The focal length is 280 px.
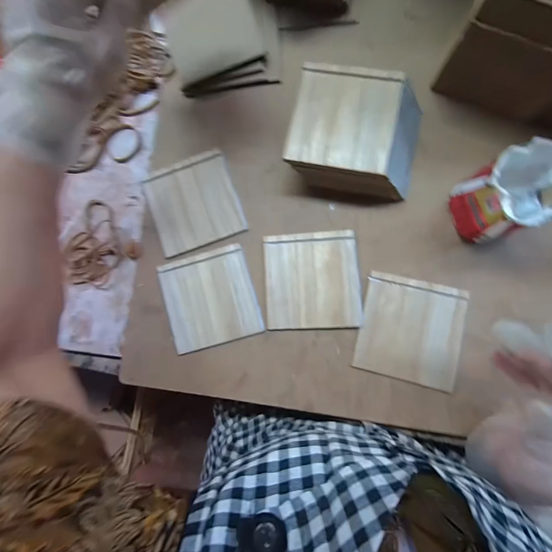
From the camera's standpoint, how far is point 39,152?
0.200 m

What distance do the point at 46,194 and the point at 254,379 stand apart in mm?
261

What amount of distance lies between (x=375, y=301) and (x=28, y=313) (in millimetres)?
313

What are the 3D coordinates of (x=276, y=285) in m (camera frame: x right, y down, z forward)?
(0.001, 0.011, 0.322)

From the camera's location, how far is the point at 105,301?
34.9 cm

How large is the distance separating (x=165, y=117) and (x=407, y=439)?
0.461 metres

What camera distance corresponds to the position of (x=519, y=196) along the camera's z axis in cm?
26.5

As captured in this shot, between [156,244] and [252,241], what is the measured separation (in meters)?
0.118

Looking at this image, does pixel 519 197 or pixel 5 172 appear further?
pixel 519 197

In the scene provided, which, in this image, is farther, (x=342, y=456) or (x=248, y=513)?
(x=342, y=456)

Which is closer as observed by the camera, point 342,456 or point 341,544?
point 341,544

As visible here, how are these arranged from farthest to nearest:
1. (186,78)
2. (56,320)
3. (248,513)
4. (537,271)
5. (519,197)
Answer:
(186,78)
(537,271)
(519,197)
(56,320)
(248,513)

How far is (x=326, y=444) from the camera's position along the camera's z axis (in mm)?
219

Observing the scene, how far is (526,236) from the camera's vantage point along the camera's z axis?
297 millimetres

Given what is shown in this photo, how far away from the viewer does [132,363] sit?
0.335m

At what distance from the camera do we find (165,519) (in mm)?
169

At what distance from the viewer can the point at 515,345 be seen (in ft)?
0.707

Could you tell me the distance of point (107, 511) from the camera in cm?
15.9

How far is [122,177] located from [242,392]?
311mm

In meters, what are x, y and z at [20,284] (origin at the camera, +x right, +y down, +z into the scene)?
(-0.189, 0.006, 0.205)

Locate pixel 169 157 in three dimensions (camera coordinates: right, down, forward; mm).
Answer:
(-133, -148, 346)

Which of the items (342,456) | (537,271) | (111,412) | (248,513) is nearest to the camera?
(248,513)

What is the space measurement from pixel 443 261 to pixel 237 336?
24.6 centimetres
